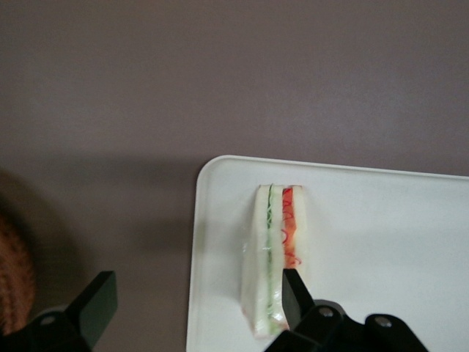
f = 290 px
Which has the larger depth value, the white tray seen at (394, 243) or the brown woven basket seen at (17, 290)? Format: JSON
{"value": "white tray"}
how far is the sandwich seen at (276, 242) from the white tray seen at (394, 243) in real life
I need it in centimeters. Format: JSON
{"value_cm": 14.8}
